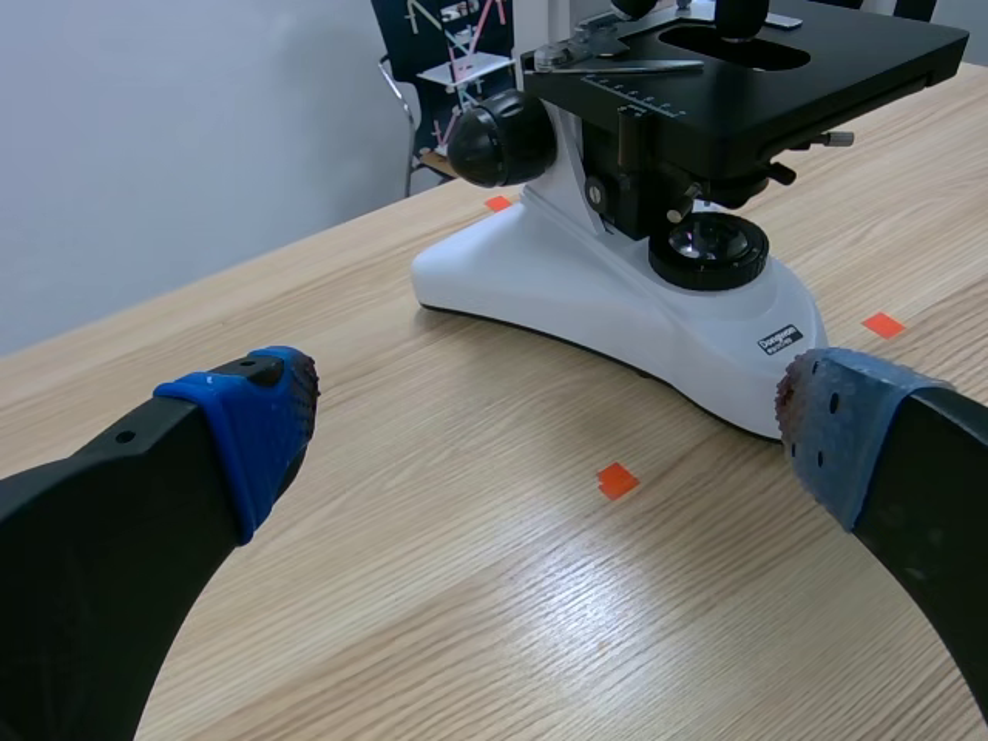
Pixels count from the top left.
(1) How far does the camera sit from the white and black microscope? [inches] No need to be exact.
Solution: 9 inches
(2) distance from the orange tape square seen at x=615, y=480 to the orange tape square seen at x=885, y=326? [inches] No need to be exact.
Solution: 8 inches
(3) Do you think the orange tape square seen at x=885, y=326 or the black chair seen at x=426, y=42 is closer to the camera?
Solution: the orange tape square
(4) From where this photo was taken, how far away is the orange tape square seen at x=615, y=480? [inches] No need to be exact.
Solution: 13 inches
